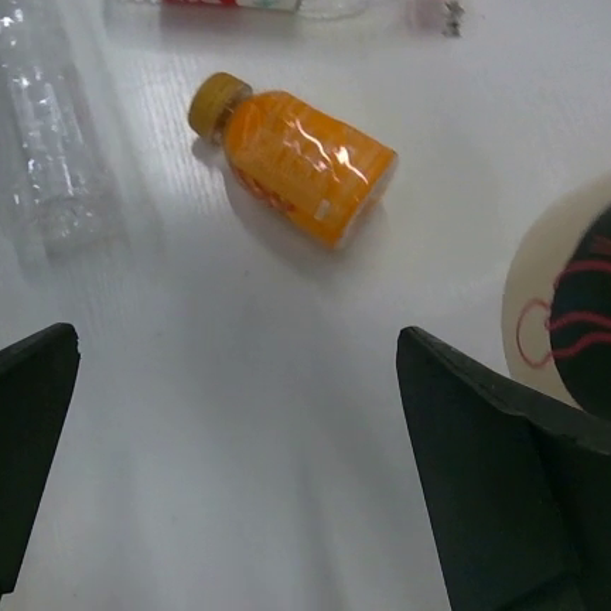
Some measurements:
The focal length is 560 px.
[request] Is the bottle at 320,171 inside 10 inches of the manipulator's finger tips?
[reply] yes
